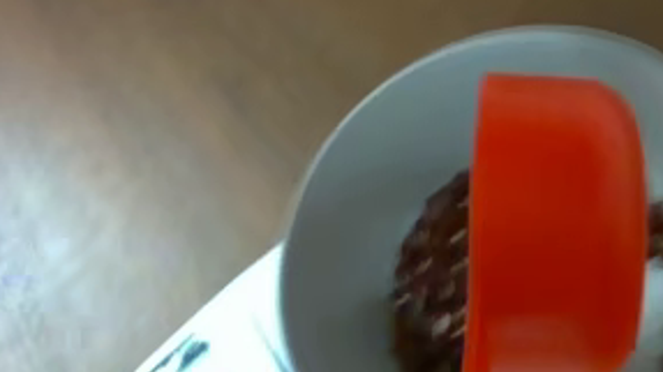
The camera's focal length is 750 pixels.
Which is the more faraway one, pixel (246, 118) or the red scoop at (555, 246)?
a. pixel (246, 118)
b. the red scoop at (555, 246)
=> a.
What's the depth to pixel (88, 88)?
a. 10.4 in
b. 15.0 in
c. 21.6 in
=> b.
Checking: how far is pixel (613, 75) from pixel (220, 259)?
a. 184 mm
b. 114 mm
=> a.
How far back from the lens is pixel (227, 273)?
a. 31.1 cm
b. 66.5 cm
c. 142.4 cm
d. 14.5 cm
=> a.
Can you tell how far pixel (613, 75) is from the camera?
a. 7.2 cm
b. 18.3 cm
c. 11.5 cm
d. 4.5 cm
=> b.
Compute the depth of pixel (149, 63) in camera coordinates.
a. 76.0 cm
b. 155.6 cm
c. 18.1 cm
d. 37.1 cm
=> d.
